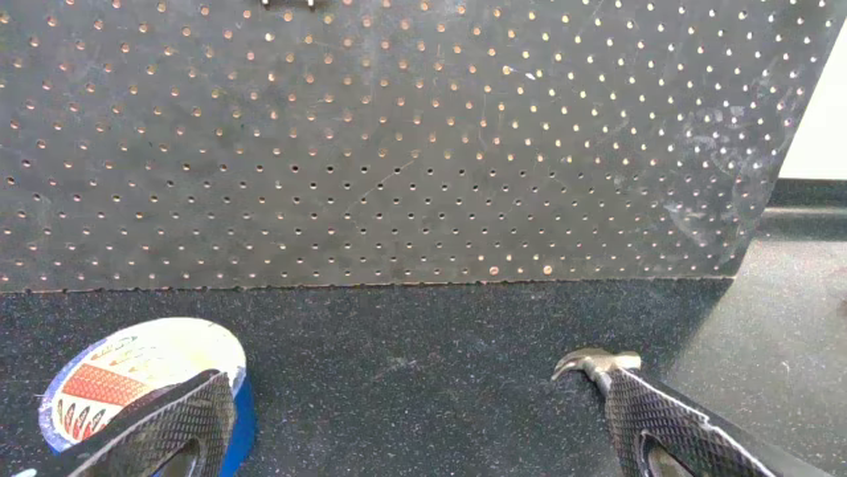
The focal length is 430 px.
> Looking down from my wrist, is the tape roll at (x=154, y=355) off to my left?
yes
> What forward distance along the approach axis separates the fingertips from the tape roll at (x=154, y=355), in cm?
11.7 cm
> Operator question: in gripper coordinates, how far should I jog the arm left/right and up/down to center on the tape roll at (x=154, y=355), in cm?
left: 16.1 cm, down: 10.7 cm
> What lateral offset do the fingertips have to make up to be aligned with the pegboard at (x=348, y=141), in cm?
left: 5.8 cm
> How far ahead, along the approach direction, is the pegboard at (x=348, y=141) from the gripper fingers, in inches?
9.5 in
